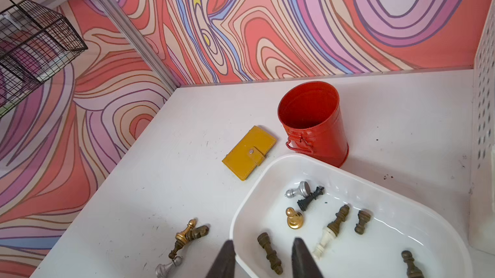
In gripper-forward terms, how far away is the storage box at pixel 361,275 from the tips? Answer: That'd be 10.4 cm.
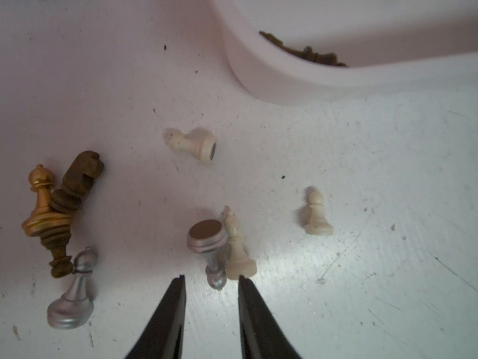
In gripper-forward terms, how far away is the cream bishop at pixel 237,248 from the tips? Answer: That'd be 3.5 cm.
